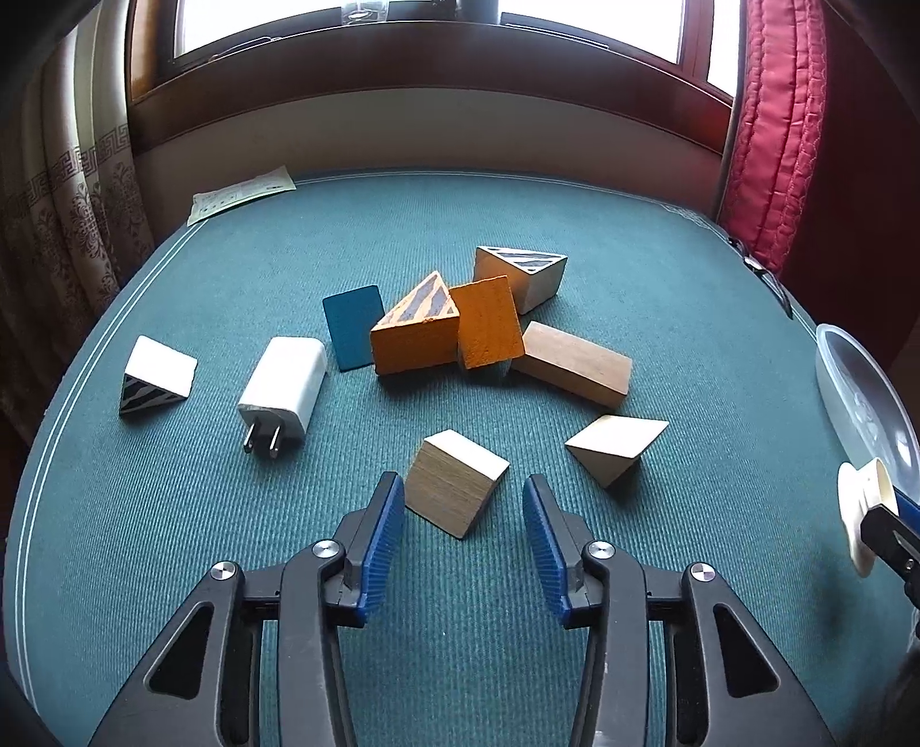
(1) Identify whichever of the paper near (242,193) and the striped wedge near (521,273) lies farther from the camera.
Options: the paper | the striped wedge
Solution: the paper
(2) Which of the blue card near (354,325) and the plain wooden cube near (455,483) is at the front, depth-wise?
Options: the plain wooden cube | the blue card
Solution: the plain wooden cube
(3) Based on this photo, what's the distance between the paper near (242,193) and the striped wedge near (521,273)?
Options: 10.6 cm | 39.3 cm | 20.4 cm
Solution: 39.3 cm
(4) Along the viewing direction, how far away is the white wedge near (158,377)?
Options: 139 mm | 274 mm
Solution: 139 mm
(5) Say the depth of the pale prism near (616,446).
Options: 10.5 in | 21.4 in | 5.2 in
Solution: 5.2 in
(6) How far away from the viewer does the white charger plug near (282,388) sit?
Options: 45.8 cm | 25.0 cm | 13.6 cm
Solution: 13.6 cm
